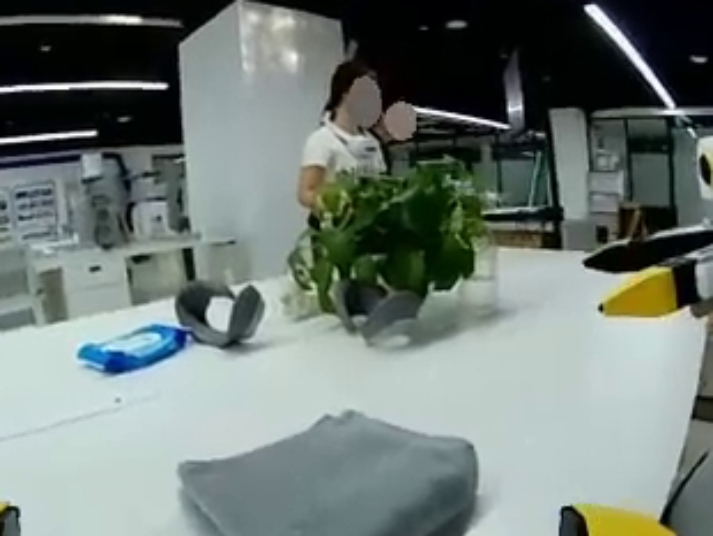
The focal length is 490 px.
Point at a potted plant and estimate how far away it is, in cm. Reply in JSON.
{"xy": [396, 238], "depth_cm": 81.9}
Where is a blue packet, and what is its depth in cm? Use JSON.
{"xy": [146, 346], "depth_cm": 75.8}
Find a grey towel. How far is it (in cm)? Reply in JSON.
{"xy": [334, 500], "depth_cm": 31.0}
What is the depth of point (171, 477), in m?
0.413
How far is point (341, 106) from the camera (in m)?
1.891
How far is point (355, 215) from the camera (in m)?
0.867
